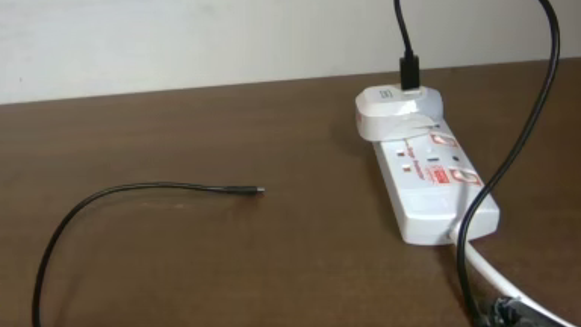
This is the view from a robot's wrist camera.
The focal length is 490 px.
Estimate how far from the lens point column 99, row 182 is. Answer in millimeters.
451 mm.
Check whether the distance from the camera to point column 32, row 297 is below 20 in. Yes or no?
Yes.
